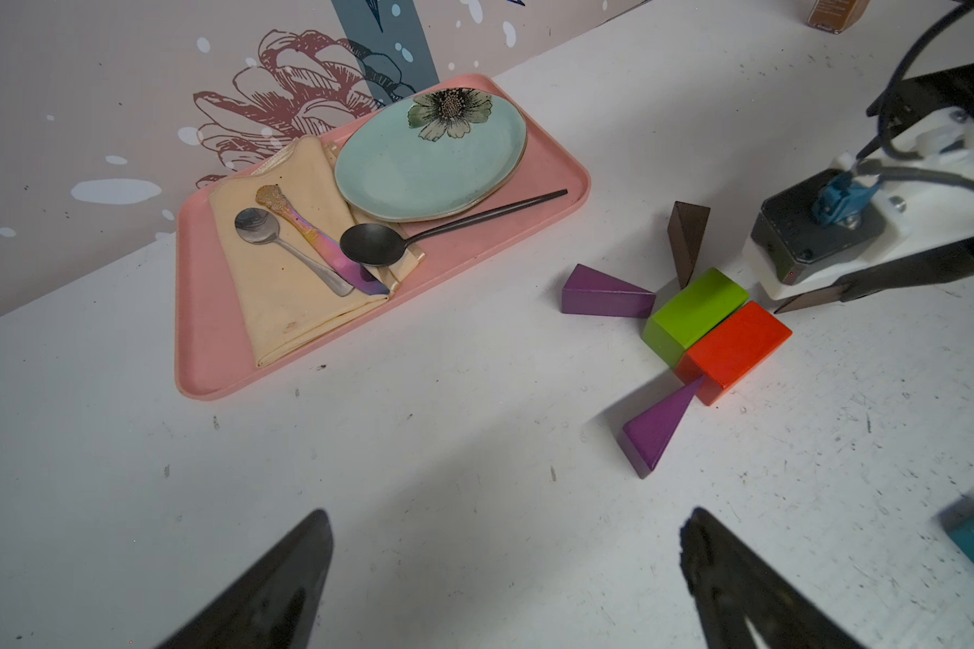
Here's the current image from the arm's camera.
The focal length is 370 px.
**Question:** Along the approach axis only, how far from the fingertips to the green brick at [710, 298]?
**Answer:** 15.6 cm from the fingertips.

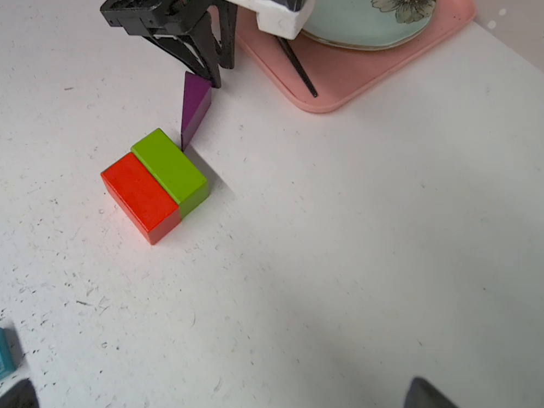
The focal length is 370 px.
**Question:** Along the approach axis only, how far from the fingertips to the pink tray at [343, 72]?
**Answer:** 31.9 cm from the fingertips.

